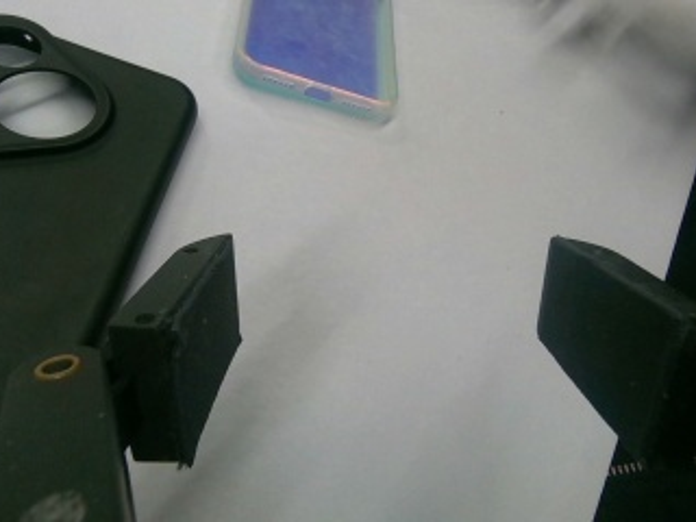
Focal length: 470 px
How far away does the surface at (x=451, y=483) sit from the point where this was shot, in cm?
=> 15.1 cm.
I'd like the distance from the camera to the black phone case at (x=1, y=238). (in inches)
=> 5.0 in.
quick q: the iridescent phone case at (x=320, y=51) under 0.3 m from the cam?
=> Yes.
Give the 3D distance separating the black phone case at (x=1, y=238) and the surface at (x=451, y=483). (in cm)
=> 15.1 cm.
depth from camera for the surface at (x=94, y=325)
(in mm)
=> 126 mm.
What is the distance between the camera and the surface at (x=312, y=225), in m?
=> 0.177 m.
